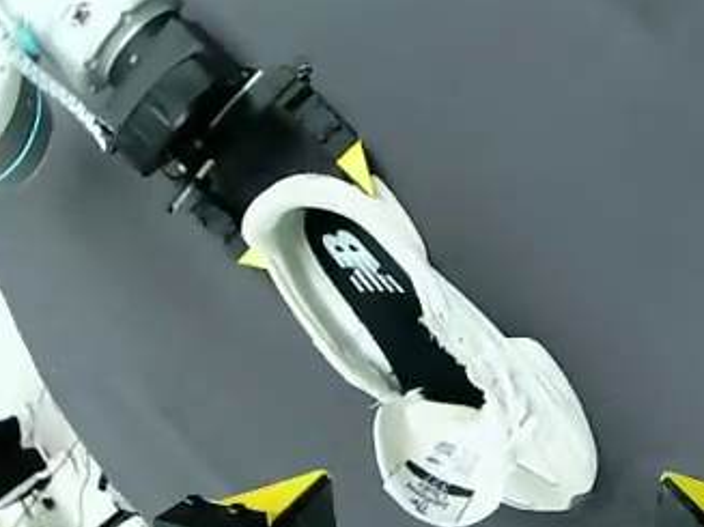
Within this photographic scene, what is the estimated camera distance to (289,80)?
0.875ft

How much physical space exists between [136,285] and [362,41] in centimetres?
28.5

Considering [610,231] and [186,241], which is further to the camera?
[186,241]

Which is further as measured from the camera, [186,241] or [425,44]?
[186,241]

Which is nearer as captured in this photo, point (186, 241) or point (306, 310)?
point (306, 310)

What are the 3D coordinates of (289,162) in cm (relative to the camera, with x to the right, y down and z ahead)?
(-5.2, -7.8, 34.9)

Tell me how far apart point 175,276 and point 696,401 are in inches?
17.87

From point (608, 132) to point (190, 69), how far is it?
283 millimetres

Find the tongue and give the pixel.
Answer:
[433, 485]

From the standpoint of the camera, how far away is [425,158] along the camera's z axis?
0.323 meters

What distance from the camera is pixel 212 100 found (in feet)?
0.766

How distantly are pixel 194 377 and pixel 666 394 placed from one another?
1.310 feet

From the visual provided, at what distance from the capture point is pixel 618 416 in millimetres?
290

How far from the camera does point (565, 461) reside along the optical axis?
24.3cm

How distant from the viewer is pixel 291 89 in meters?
0.269

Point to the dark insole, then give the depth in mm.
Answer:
[362, 267], 294 mm

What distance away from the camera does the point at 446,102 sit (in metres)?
0.318

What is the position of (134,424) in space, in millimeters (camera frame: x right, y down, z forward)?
(-233, 148, 404)

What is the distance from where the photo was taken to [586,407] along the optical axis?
0.296 meters
